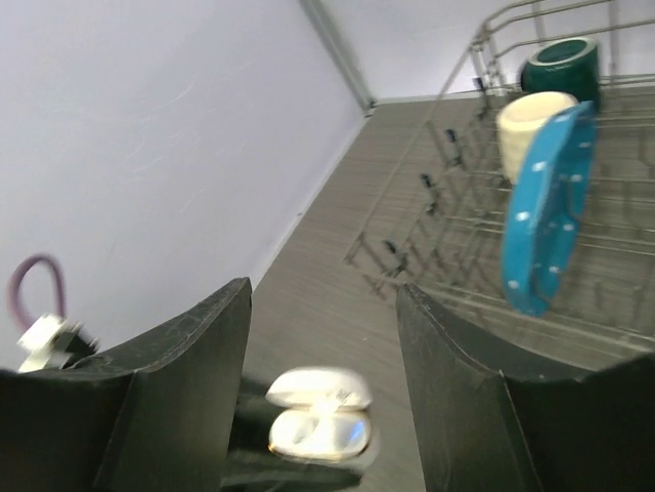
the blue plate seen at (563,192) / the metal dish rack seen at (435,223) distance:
22.2 cm
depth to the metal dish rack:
60.4 cm
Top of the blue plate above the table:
22.6 cm
